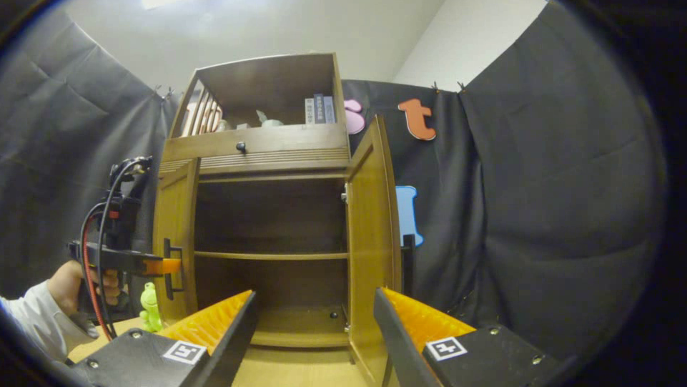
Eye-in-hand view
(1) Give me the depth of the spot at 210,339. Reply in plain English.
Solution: The distance from the camera to the spot at 210,339 comes out to 73 mm.
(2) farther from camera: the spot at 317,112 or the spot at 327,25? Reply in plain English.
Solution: Seen from the camera, of the spot at 317,112 and the spot at 327,25 the further one is the spot at 327,25.
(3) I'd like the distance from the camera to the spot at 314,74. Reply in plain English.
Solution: The distance between the lens and the spot at 314,74 is 826 mm.
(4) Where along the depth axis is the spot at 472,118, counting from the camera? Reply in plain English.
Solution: The depth of the spot at 472,118 is 1050 mm.
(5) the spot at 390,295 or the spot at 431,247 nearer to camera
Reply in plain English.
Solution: In the comparison between the spot at 390,295 and the spot at 431,247, the closer to the camera is the spot at 390,295.
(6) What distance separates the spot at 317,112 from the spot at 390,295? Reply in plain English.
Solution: The vector from the spot at 317,112 to the spot at 390,295 has a length of 808 mm.
